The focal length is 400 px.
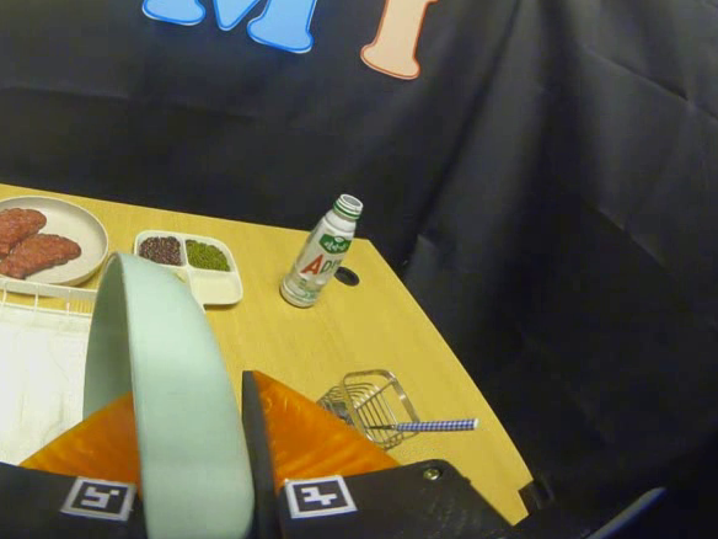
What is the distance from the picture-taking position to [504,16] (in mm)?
860

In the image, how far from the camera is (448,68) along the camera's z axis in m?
0.906

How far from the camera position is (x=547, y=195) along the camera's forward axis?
897 mm

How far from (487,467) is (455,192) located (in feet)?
2.562

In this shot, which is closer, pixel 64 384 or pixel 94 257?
pixel 64 384

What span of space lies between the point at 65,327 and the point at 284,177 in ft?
2.032

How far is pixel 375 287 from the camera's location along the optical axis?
0.770 m

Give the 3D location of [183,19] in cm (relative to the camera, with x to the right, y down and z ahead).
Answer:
(-26.0, -48.7, 50.7)

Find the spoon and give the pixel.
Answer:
(430,426)

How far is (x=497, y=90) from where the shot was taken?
942 mm

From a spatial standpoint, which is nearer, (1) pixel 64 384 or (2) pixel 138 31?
(1) pixel 64 384

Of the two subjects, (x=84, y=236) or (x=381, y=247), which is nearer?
(x=84, y=236)

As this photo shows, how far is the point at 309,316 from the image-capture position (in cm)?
59.8

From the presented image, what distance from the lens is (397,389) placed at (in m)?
0.412

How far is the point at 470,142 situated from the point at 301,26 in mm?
566

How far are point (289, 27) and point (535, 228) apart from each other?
0.749m

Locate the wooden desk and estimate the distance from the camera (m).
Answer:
(365, 341), 0.615 m

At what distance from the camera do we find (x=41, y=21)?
36.1cm

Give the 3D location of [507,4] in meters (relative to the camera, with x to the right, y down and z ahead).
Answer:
(0.509, -0.778, 0.838)
